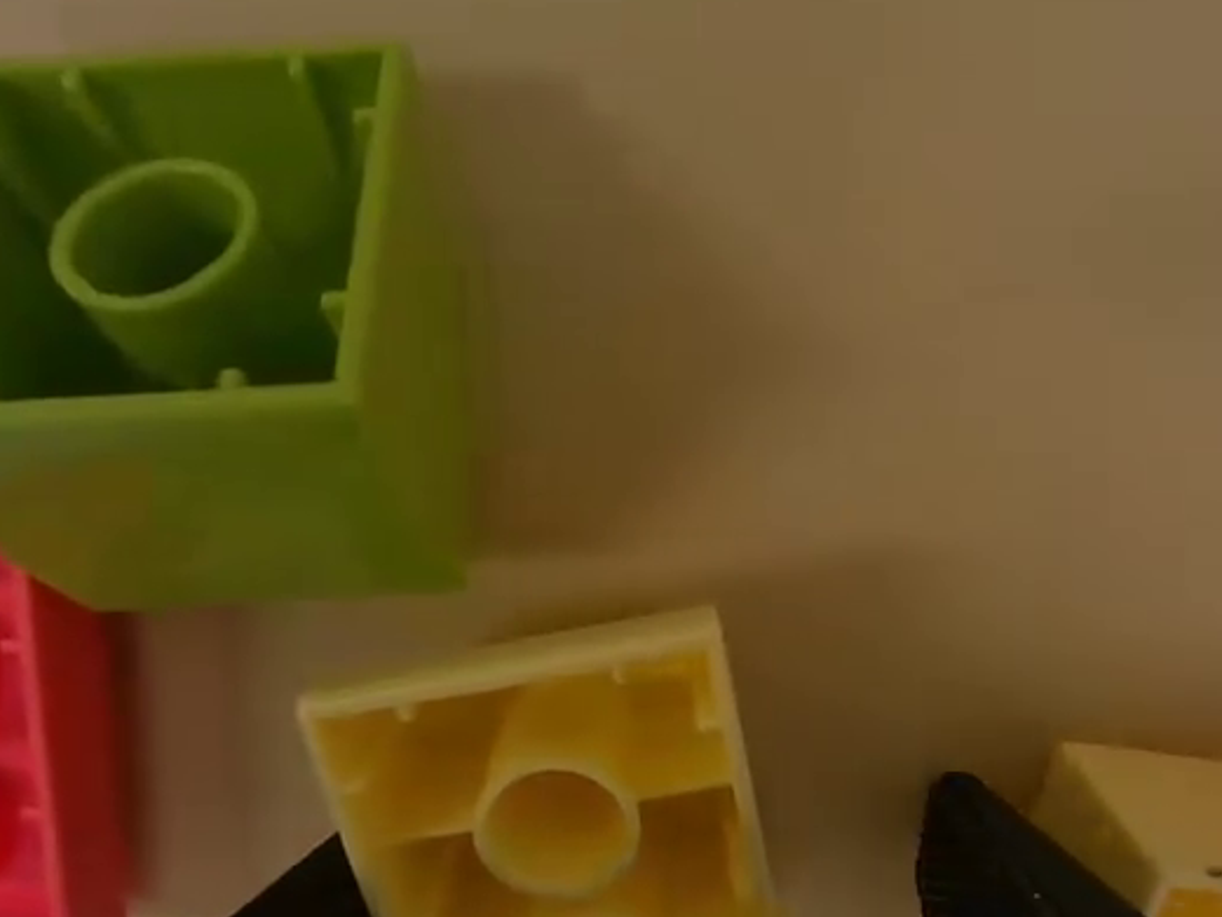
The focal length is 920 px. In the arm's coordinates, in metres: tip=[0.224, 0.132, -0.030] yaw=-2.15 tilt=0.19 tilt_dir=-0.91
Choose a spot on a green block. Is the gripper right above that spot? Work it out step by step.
Green block: at (186, 348)
Spot straight below the gripper: (683, 831)
Error right in the image ≈ -0.034 m
Error up in the image ≈ 0.053 m
Image right, in the arm's axes = (cos(yaw), sin(yaw)) = (cos(-2.15), sin(-2.15)) = (-0.547, -0.837)
Image up, in the arm's axes = (-sin(yaw), cos(yaw)) = (0.837, -0.547)
Move = error right * image right + error up * image up = -0.034 * (-0.547, -0.837) + 0.053 * (0.837, -0.547) = (0.063, -0.001) m
Goal = tip + move = (0.224, 0.132) + (0.063, -0.001) = (0.287, 0.131) m
Length of the move = sqrt(0.063^2 + (-0.001)^2) = 0.063 m
Lined up (within 0.02 m)? 0.063 >= 0.02, so no
